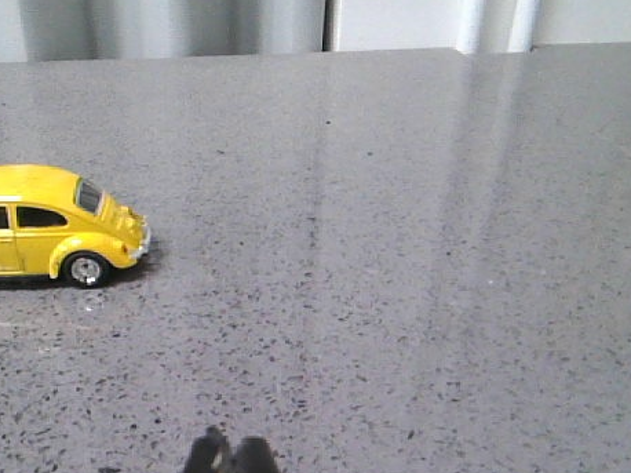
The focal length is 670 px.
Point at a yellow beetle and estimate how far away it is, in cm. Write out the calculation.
Location: (22, 218)
Opposite edges: (8, 166), (12, 275)
Size in the image = √((12 - 8)² + (275 - 166)²) = 109 px
Real size ≈ 4.6 cm
Depth = focal length · real size / size in the image = 670 · 4.6 / 109 = 28.3 cm
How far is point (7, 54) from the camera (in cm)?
59.9
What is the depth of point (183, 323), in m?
0.26
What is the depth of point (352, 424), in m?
0.21
